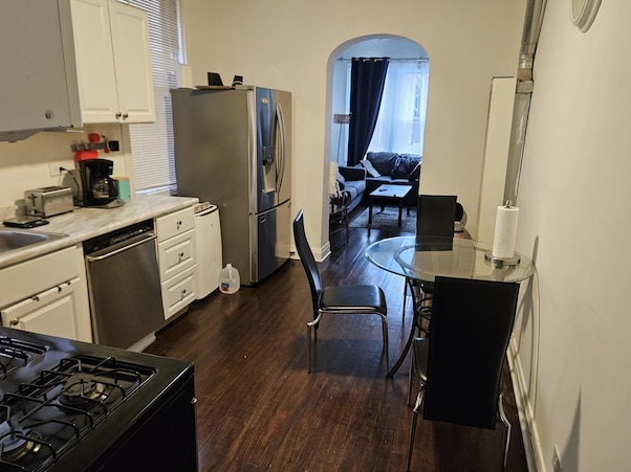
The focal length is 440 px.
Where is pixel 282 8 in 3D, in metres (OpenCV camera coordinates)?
(-0.33, -2.28, 4.39)

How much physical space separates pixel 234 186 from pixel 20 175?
1.55 meters

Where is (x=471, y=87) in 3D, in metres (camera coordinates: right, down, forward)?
(1.43, -1.36, 4.00)

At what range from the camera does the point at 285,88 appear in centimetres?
456

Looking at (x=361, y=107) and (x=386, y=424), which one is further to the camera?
(x=361, y=107)

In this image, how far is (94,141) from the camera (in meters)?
3.16

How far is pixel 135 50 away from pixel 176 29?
3.88 ft

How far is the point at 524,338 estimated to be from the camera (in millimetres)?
2539

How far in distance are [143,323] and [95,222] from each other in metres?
0.73

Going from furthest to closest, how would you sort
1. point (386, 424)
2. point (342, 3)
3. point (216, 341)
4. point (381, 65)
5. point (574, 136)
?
1. point (381, 65)
2. point (342, 3)
3. point (216, 341)
4. point (386, 424)
5. point (574, 136)

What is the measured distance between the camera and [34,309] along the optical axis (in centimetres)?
209

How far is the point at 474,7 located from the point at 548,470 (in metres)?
3.64

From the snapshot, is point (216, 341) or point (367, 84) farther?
point (367, 84)

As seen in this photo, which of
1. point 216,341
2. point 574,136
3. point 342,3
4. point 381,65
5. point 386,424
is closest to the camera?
point 574,136

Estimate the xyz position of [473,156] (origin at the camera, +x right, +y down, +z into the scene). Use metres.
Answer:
(1.49, -0.75, 4.14)

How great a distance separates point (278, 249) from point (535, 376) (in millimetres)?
2729

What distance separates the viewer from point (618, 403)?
1.14 metres

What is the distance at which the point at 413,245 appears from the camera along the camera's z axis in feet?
9.60

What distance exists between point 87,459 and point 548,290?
195cm

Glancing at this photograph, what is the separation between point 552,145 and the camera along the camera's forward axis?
7.51ft

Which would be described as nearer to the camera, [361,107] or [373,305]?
[373,305]

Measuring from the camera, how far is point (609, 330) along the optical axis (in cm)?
124

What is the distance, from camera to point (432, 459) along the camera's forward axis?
203 centimetres
